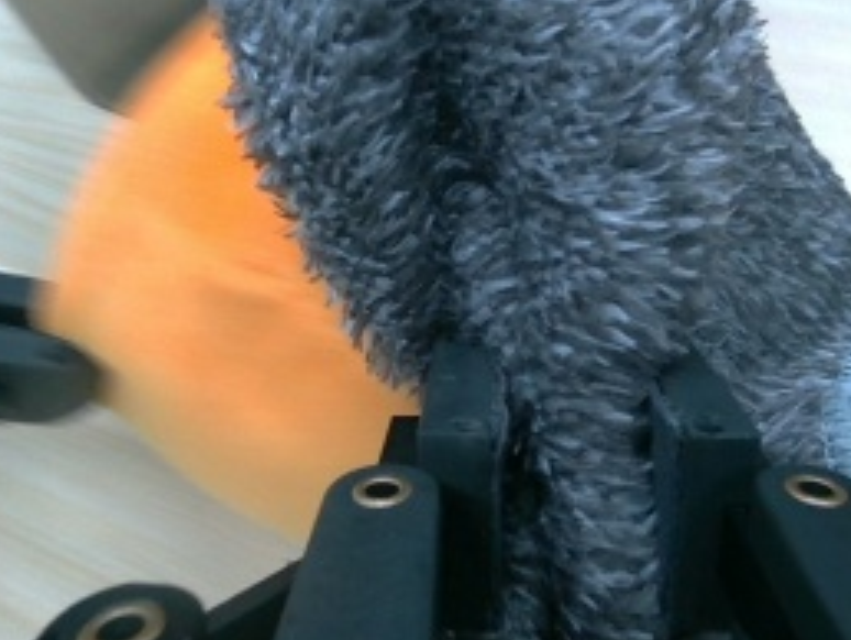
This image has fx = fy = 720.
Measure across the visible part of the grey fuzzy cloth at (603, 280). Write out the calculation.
Real span ~ 7.6 cm
Endpoints: (372, 362), (845, 195)
Span in the image = sqrt((845 - 372)**2 + (362 - 195)**2) = 502 px
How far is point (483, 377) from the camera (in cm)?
8.5
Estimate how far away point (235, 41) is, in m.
0.083
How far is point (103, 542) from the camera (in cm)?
20.2
